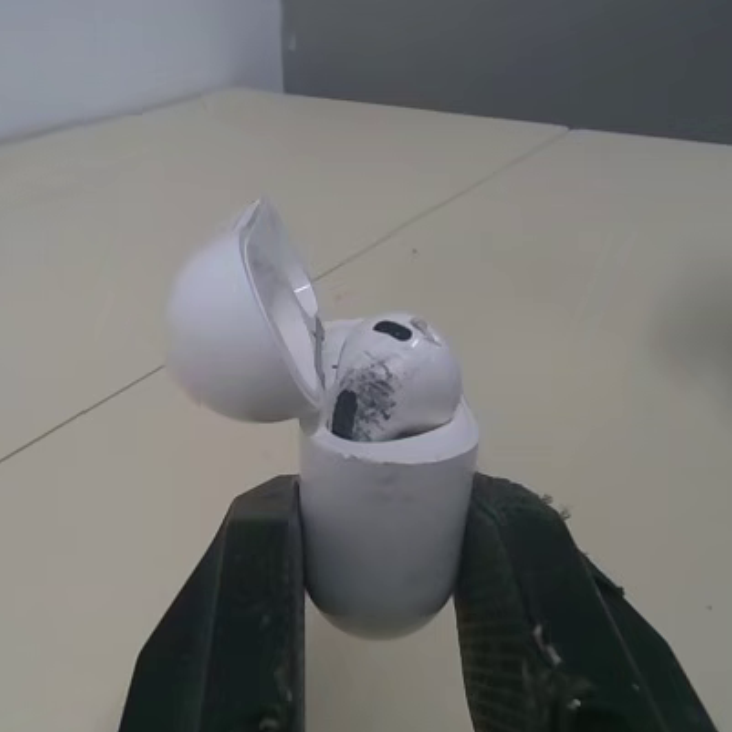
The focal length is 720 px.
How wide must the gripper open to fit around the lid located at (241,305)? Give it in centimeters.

1.6 cm

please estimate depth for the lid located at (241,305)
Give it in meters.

0.070 m

